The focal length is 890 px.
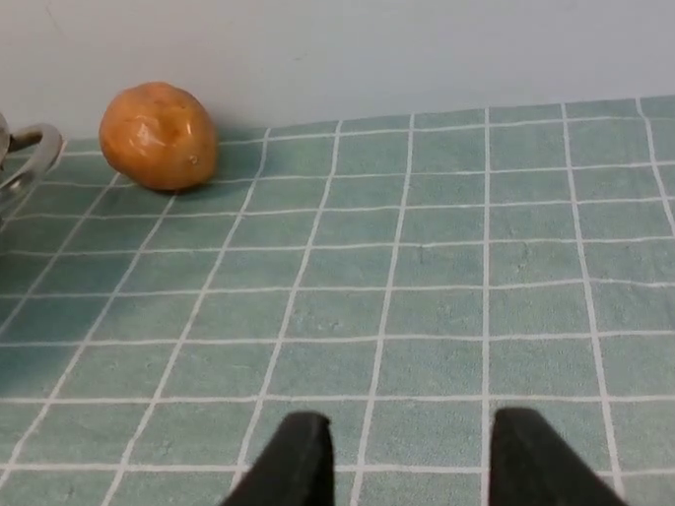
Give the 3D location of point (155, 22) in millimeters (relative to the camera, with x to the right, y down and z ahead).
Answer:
(-117, -149, 580)

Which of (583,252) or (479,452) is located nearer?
(479,452)

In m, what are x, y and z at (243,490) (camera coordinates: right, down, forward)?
(-0.010, 0.025, 0.094)

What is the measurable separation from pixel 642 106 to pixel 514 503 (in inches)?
20.00

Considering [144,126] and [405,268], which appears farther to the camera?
[144,126]

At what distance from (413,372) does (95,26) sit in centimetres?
34.1

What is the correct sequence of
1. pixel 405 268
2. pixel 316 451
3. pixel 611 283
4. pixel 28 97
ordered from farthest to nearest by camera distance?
1. pixel 28 97
2. pixel 405 268
3. pixel 611 283
4. pixel 316 451

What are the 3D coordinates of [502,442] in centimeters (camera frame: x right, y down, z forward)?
(2.0, 2.3, 10.7)

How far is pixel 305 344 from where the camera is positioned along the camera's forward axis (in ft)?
1.360

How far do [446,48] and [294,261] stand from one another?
0.186 m

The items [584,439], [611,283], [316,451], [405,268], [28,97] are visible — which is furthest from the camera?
[28,97]

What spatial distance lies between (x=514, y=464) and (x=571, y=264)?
34.9cm

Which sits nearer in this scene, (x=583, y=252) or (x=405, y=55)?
(x=583, y=252)

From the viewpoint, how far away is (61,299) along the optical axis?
476 mm

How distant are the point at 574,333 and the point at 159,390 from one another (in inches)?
7.34

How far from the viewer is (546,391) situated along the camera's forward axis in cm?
36.5

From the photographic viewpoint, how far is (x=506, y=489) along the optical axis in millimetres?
104

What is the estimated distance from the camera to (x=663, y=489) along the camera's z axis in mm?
317

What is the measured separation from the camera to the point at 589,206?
47.5 centimetres

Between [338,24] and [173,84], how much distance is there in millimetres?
122

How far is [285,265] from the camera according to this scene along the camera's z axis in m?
0.473

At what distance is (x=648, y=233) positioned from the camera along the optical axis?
0.447 metres

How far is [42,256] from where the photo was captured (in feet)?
1.686
